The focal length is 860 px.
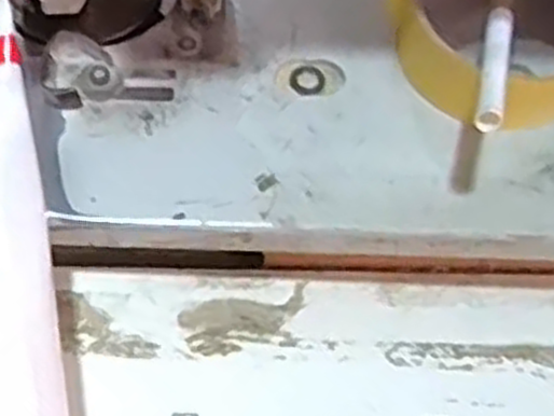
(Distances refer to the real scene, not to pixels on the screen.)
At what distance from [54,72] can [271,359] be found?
14.7 centimetres

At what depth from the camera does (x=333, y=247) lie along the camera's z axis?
0.332 meters

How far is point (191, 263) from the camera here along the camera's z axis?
0.371 meters

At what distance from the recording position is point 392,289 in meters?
0.374

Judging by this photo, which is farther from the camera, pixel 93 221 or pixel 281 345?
pixel 281 345

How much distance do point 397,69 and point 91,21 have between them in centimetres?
13.2

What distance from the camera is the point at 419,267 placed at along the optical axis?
0.380 meters

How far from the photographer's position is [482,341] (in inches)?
14.38

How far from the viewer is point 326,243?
0.331 m

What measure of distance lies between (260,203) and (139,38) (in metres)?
0.093

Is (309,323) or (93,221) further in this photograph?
(309,323)

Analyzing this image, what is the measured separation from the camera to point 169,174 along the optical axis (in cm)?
33.2

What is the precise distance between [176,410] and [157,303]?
47 millimetres

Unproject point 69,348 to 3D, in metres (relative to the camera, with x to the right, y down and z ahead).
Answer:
(-0.086, 0.058, 0.348)

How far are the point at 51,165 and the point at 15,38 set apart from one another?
62 mm

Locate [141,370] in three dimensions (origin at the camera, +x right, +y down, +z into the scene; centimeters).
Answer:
(-5.5, 6.7, 34.6)

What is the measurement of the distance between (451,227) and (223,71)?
110mm

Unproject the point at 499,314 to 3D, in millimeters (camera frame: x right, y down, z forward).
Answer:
(92, 45, 372)

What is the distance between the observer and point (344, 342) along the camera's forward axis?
1.179 feet

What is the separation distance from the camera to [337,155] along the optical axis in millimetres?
341
